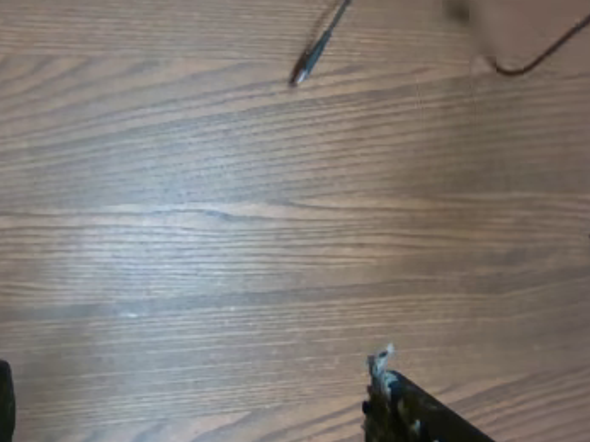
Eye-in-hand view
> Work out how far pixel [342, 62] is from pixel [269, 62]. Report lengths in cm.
Around 6.9 cm.
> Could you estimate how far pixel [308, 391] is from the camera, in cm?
Around 45.5 cm.
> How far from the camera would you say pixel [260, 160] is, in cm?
Around 46.2 cm.
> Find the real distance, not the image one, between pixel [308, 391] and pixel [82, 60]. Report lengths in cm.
Around 32.1 cm.
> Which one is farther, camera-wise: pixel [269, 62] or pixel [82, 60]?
Pixel [269, 62].
